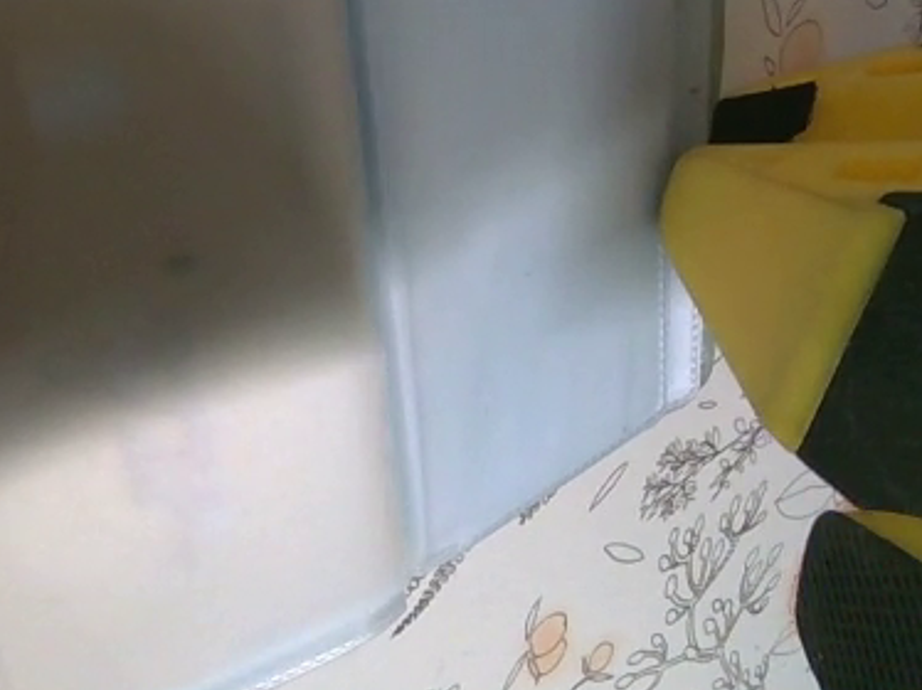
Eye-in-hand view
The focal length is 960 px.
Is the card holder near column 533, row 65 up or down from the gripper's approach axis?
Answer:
up
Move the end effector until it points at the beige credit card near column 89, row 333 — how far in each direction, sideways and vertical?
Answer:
left by 0.026m / up by 0.017m
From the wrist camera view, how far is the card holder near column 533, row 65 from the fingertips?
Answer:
0.069m
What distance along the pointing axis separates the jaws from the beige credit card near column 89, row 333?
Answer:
0.015m
